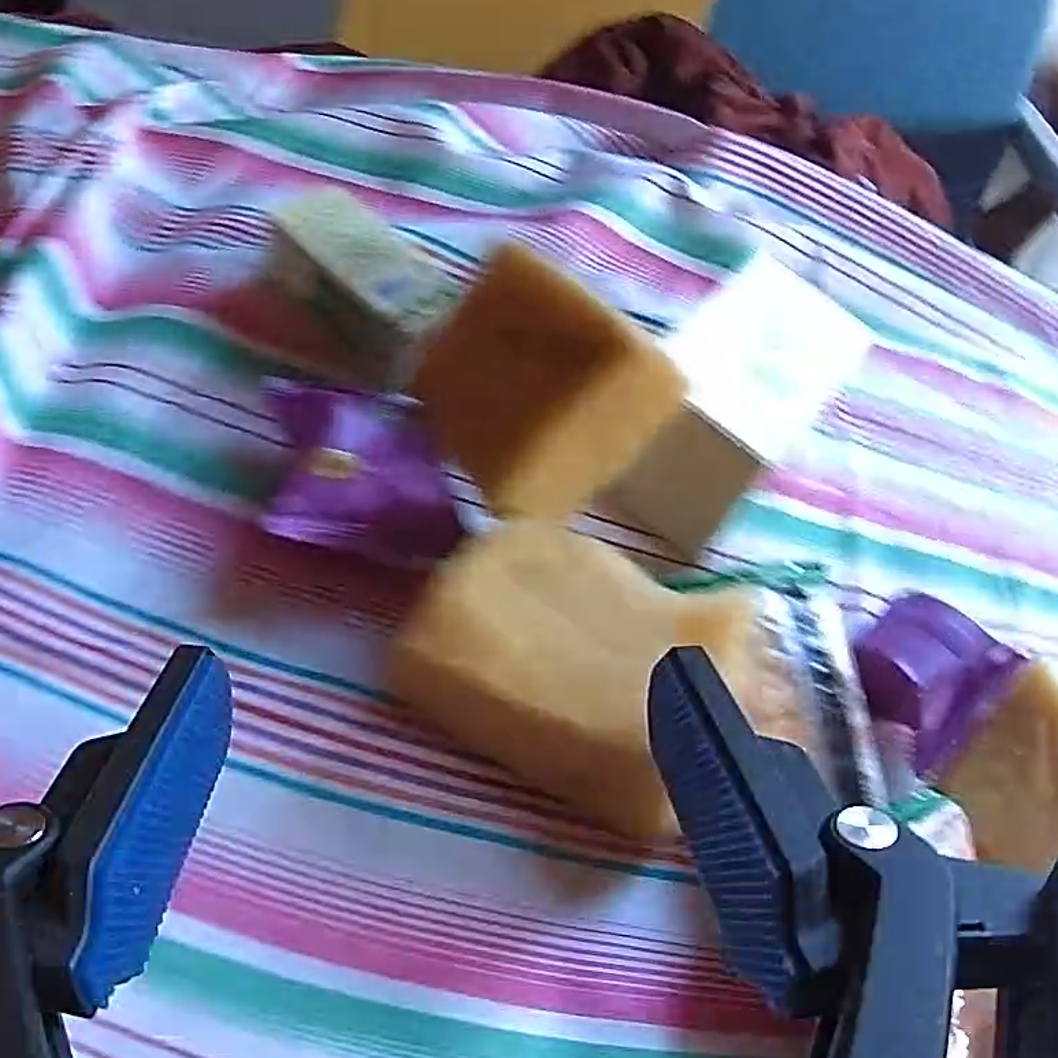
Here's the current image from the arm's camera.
which way does the yellow sponge block at pixel (542, 388) need to move to get to the purple wrapper at pixel (368, 487)? left or right?
A) left
B) right
A
The gripper's maximum opening is 200 mm. Is the yellow sponge block at pixel (542, 388) too wide to go between the fingers?
A) Yes
B) No
B
